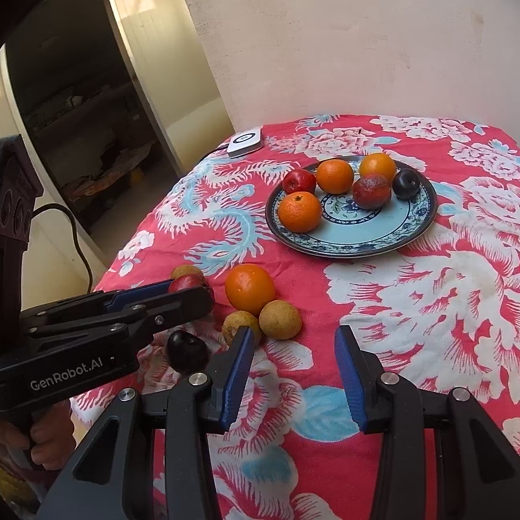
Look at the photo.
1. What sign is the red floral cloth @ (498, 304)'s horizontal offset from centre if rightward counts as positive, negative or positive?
positive
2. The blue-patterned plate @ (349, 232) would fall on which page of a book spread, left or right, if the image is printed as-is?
right
